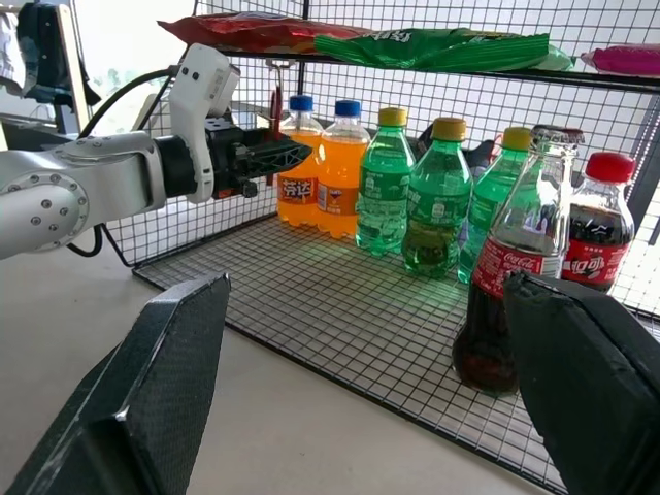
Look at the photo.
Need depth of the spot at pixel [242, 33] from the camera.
Depth: 30.5cm.
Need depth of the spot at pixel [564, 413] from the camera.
Depth: 7.4cm.
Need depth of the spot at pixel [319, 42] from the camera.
Depth: 27.8cm.
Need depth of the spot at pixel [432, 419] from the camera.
Depth: 26.2cm.
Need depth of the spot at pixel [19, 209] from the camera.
Depth: 23.7cm.
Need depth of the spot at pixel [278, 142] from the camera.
Depth: 36.3cm.
